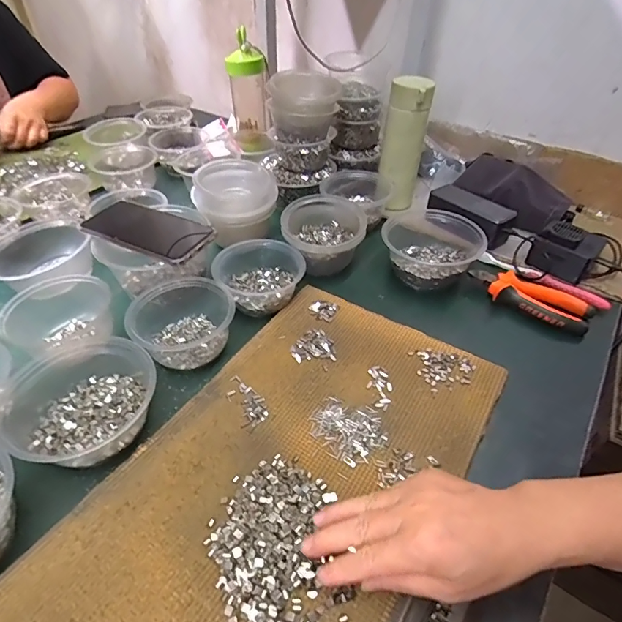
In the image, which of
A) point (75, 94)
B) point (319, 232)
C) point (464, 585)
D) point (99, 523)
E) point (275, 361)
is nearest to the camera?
point (464, 585)

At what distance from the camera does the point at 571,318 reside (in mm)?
505

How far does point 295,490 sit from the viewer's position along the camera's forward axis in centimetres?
35.0

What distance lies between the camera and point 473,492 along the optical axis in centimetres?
28.8

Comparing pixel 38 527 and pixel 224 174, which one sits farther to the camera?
pixel 224 174

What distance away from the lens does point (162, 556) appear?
32.4cm

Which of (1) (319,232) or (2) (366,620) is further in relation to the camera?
(1) (319,232)

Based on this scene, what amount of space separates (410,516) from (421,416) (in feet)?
0.479

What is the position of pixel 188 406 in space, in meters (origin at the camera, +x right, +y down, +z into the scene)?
(-0.127, 0.099, 0.427)

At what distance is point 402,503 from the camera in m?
0.294

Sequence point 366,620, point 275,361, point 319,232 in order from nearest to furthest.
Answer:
point 366,620 < point 275,361 < point 319,232

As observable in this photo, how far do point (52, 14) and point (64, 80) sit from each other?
0.554 metres

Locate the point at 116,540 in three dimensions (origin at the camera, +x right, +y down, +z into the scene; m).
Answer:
(-0.157, 0.186, 0.334)

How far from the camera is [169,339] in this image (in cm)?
48.0

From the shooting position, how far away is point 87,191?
69.7 cm

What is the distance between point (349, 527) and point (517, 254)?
1.522 feet

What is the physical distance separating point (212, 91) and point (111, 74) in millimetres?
427

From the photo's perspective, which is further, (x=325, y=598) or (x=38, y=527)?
(x=38, y=527)

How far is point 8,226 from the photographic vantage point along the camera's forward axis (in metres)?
0.606

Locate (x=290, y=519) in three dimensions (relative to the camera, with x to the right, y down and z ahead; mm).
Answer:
(-16, 167, 330)

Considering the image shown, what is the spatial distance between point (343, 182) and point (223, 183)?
0.651ft

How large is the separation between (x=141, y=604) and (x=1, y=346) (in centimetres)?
28.7

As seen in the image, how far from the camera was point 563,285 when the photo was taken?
55.0cm
